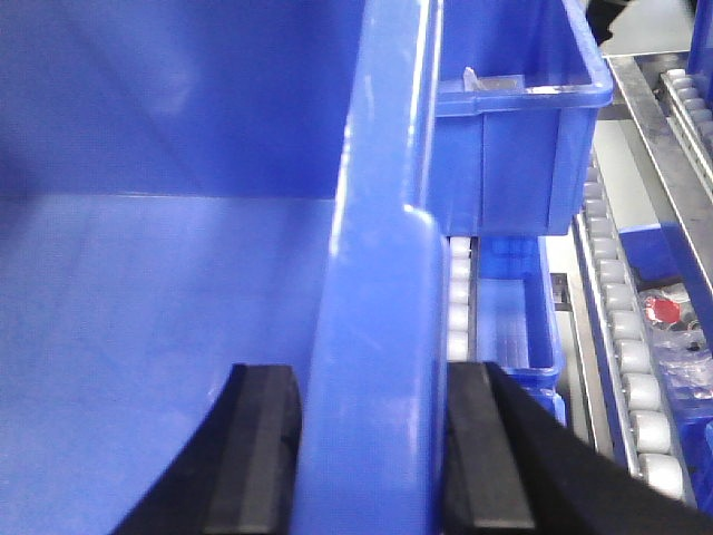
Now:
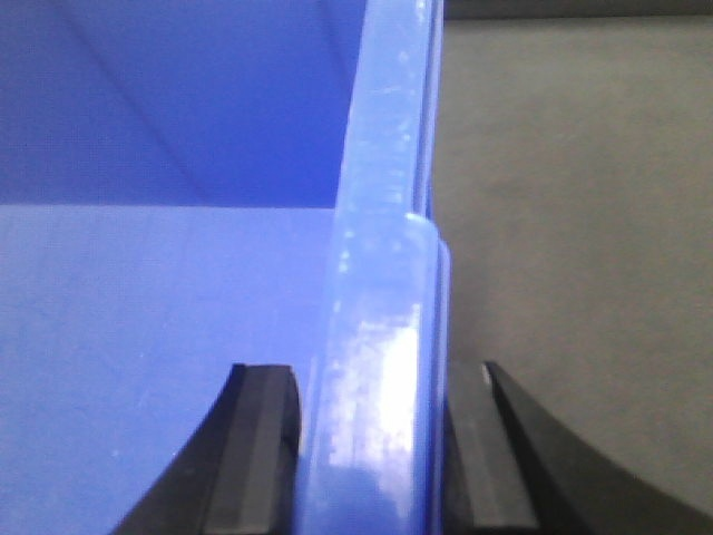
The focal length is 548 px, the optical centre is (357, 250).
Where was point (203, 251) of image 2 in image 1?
[201, 243]
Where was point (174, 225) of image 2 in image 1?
[172, 217]
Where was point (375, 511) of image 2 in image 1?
moved
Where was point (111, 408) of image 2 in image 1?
[106, 400]
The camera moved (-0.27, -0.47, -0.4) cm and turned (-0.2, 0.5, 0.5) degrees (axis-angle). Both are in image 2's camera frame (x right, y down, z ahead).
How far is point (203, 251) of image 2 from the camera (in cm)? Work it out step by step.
Same point in image 1: (201, 243)
Lens distortion: small
Corrected for the turn = (201, 243) rotated by (0.2, -0.5, -0.5) degrees = (196, 242)
Parallax in y = 242 - 251 = -9 px, too small to triangulate
Estimated depth ≈ 31.4 cm
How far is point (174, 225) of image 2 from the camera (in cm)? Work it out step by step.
Same point in image 1: (172, 217)
Lens distortion: small
Corrected for the turn = (172, 217) rotated by (0.2, -0.5, -0.5) degrees = (166, 217)
Parallax in x = 166 - 174 = -8 px, too small to triangulate
Estimated depth ≈ 33.8 cm
